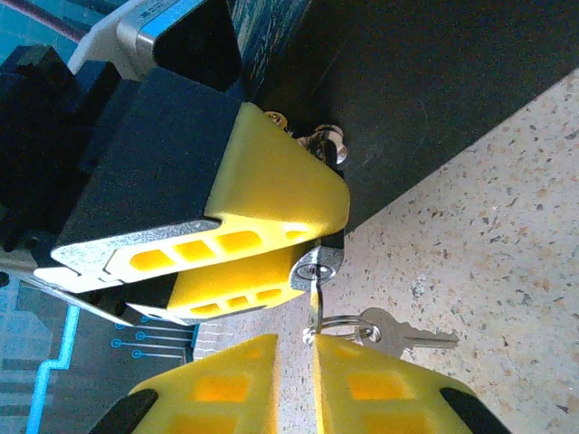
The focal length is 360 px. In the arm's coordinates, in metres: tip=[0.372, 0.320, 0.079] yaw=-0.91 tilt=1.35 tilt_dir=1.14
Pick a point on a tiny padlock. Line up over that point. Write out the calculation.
Tiny padlock: pixel (317, 265)
Spot straight below the gripper: (480, 371)
Error right in the image ≈ 0.002 m
Error up in the image ≈ 0.026 m
Image right, in the arm's axes = (cos(yaw), sin(yaw)) = (cos(-0.91), sin(-0.91)) = (0.614, -0.790)
Image up, in the arm's axes = (-sin(yaw), cos(yaw)) = (0.790, 0.614)
Move = error right × image right + error up × image up = 0.002 × (0.614, -0.790) + 0.026 × (0.790, 0.614) = (0.022, 0.014) m
Target = tip + move = (0.372, 0.320) + (0.022, 0.014) = (0.394, 0.334) m
Distance to move = √(0.022² + 0.014²) = 0.026 m
Lined up before moving (within 0.02 m)? 0.026 ≥ 0.02, so no
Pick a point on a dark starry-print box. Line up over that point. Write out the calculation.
Dark starry-print box: pixel (435, 82)
Spot straight below the gripper: (480, 371)
Error right in the image ≈ 0.045 m (as if seen from straight overhead; perspective puts the point's pixel left of the landing spot)
Error up in the image ≈ 0.075 m
Image right, in the arm's axes = (cos(yaw), sin(yaw)) = (cos(-0.91), sin(-0.91)) = (0.614, -0.790)
Image up, in the arm's axes = (-sin(yaw), cos(yaw)) = (0.790, 0.614)
Move = error right × image right + error up × image up = 0.045 × (0.614, -0.790) + 0.075 × (0.790, 0.614) = (0.087, 0.011) m
Target = tip + move = (0.372, 0.320) + (0.087, 0.011) = (0.459, 0.331) m
Distance to move = √(0.087² + 0.011²) = 0.088 m
Lined up before moving (within 0.02 m)? 0.088 ≥ 0.02, so no
